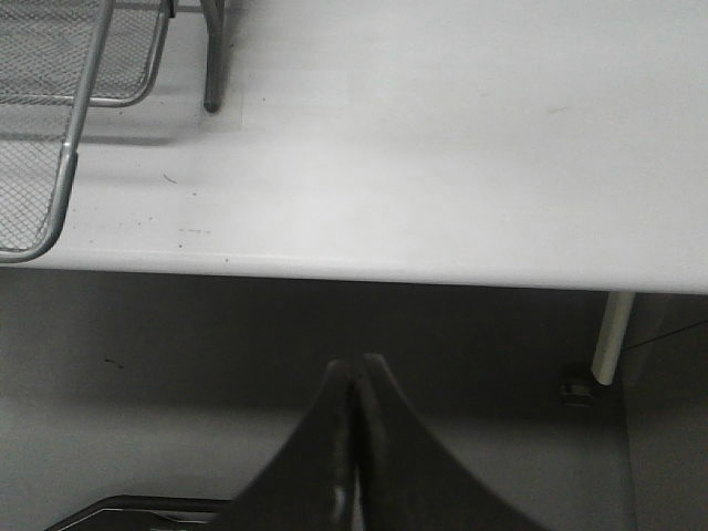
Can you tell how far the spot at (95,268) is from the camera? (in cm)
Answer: 35.7 cm
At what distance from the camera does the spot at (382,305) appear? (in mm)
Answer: 1048 mm
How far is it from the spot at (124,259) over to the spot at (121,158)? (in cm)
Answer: 7.3 cm
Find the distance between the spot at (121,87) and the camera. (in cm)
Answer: 37.0 cm
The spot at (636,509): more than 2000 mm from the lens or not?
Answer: no
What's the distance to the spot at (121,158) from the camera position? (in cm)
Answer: 37.6 cm
